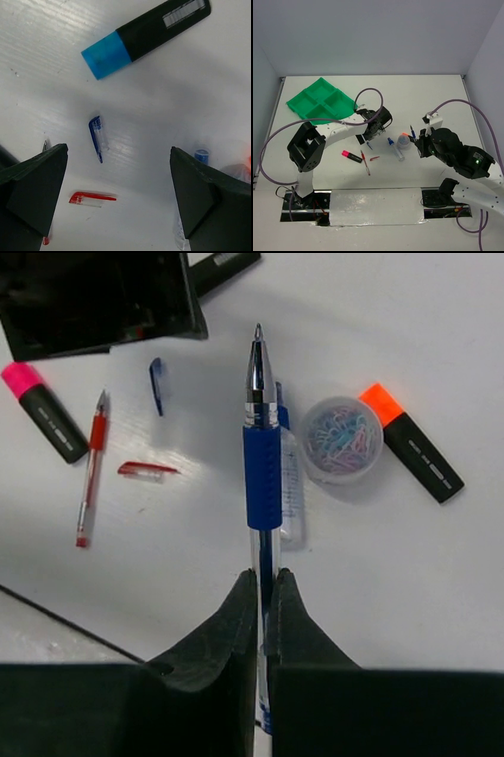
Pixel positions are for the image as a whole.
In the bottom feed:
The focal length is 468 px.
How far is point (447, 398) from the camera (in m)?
0.370
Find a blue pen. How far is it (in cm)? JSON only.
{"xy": [262, 467], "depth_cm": 12.9}
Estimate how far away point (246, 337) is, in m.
0.397
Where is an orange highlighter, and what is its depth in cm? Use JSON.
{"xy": [412, 455], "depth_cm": 35.5}
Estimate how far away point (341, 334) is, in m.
0.387
